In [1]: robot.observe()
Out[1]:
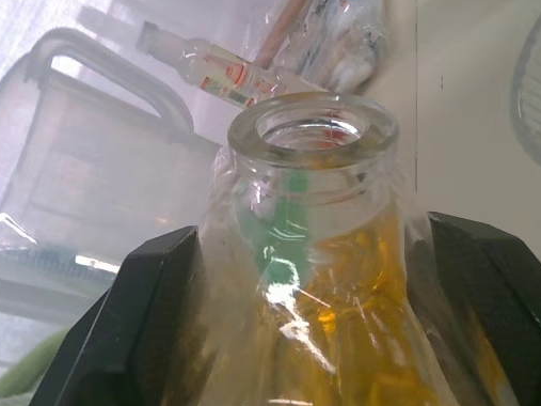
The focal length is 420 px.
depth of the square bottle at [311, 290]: 8 cm.
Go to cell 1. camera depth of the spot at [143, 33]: 50 cm.
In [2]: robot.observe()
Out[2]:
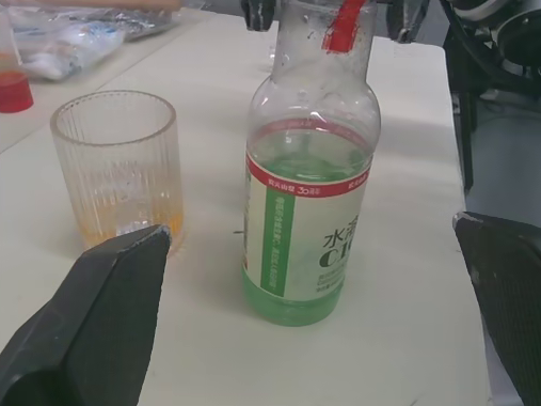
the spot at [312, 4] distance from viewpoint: 15 cm.
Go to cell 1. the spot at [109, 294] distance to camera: 7 cm.
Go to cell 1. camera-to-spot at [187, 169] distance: 34 cm.
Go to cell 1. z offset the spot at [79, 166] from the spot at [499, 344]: 23 cm.
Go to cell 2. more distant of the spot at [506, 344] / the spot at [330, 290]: The spot at [330, 290].
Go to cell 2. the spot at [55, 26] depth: 49 cm.
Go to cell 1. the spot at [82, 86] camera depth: 32 cm.
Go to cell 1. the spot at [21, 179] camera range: 28 cm.
